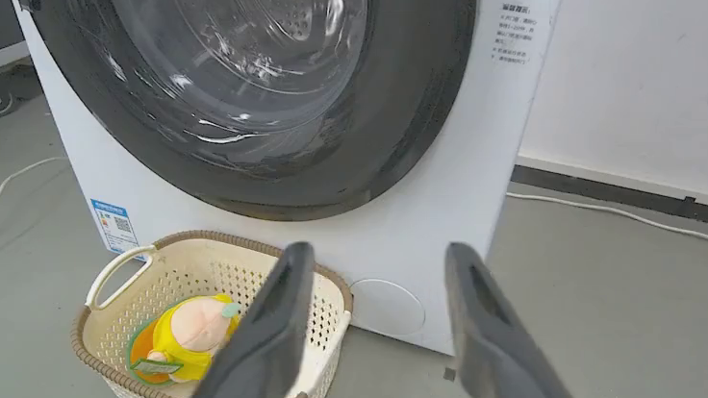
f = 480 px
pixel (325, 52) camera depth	50 centimeters
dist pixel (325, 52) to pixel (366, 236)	22 centimeters
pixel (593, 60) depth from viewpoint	89 centimeters
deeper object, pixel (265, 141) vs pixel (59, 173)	pixel (59, 173)
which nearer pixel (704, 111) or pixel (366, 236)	pixel (366, 236)
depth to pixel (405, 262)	58 centimeters
